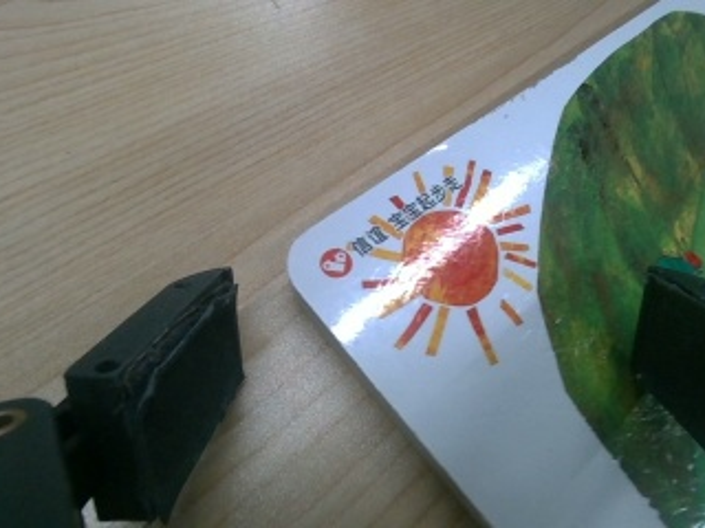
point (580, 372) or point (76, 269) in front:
point (580, 372)
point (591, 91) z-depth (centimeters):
12.1
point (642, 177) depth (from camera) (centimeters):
10.8
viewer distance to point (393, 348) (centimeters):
10.1
